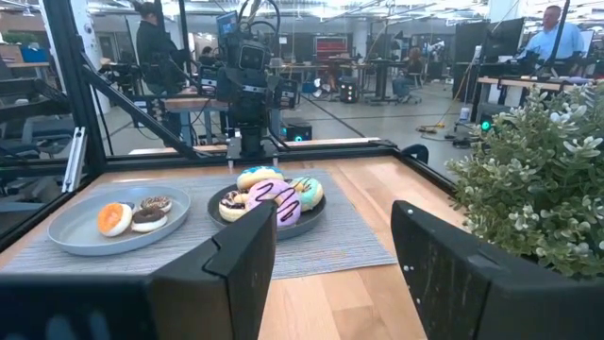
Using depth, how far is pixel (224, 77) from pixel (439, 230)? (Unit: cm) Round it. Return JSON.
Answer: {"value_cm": 52}
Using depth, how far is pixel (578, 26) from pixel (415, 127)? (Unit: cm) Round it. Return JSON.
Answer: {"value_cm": 161}
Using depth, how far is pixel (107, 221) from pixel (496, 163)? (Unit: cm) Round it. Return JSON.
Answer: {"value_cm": 48}
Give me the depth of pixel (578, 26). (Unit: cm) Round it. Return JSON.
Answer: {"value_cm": 271}
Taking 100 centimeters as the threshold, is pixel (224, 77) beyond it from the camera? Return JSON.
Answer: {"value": false}
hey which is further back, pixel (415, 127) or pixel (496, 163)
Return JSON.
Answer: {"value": "pixel (415, 127)"}
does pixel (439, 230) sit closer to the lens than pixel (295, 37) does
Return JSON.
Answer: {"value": true}
